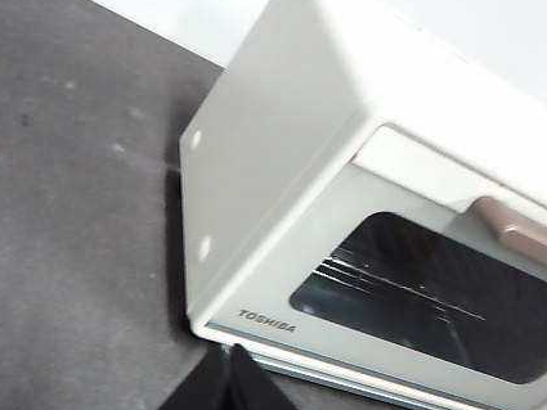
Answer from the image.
**Question:** The oven at x=322, y=167 is how far from the point at x=125, y=346? No need to be exact. Spell it out.
**Answer:** seventeen centimetres

**Question:** The point at x=366, y=332 is how far from the point at x=430, y=175? No need to be exact. Spell it out.
**Answer:** thirteen centimetres

**Question:** The point at x=213, y=45 is how far from the point at x=45, y=400? No need to be exact. Spell it out.
**Answer:** fifty-four centimetres

**Question:** The point at x=317, y=312 is how far from the point at x=213, y=37? No need to be exact. Spell it out.
**Answer:** forty-seven centimetres

**Question:** As seen in the photo, which lies farther from the camera: the oven at x=322, y=167 or the point at x=125, y=346?
**Answer:** the point at x=125, y=346

**Question:** Would the point at x=366, y=332 be farther from the viewpoint than the point at x=45, y=400? (yes/no)
**Answer:** yes

**Question:** distance camera the point at x=317, y=312
No need to be exact. Spell it out.
**Answer:** thirty-six centimetres

